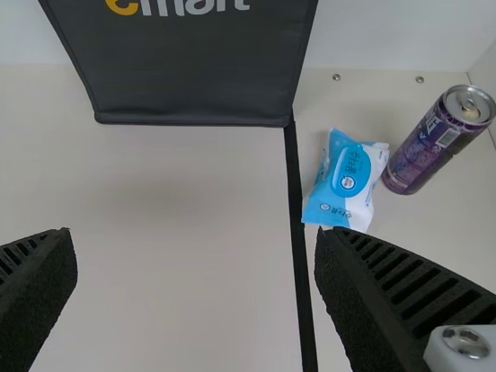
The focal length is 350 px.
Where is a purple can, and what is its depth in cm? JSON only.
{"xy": [437, 142], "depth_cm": 39.1}
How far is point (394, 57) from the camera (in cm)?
57.7
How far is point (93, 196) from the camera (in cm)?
48.5
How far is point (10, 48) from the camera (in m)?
0.56
